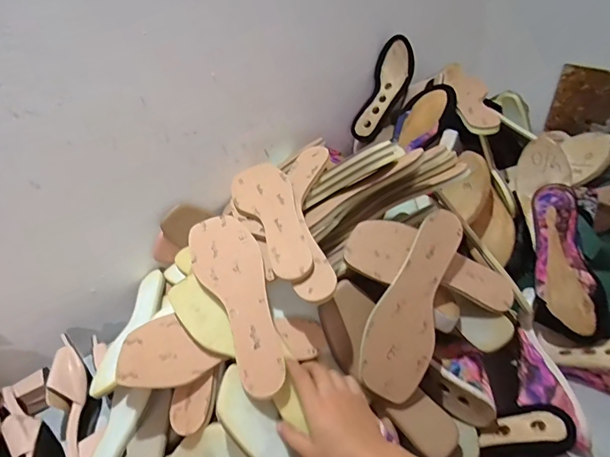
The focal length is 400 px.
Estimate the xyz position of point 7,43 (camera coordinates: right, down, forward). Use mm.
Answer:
(-362, -226, 483)

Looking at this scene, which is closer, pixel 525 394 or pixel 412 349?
pixel 412 349

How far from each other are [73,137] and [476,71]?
97.0 cm

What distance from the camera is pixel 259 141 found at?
783 millimetres

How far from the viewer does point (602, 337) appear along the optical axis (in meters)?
0.597

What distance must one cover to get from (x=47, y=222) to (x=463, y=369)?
63.5 cm

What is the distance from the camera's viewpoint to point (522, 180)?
727mm

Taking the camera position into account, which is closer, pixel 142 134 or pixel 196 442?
pixel 196 442

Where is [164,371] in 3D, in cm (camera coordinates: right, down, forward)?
(-16.5, 16.8, 46.7)

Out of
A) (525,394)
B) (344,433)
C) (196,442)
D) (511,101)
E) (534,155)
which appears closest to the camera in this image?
(344,433)

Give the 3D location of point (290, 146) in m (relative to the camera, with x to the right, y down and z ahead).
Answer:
(-0.032, -0.177, 0.860)

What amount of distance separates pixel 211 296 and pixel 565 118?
1041 mm

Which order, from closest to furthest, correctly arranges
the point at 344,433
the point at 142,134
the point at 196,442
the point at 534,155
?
the point at 344,433 < the point at 196,442 < the point at 142,134 < the point at 534,155

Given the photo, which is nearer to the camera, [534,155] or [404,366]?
[404,366]

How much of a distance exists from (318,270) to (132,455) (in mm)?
334

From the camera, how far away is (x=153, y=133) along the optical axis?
645mm

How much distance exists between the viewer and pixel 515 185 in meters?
0.741

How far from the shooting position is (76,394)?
590 mm

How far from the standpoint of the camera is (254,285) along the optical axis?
1.595 ft

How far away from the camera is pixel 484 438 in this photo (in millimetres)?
511

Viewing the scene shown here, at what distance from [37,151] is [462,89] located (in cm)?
72.8

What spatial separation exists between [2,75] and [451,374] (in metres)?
0.675

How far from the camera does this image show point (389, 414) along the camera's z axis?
1.625ft
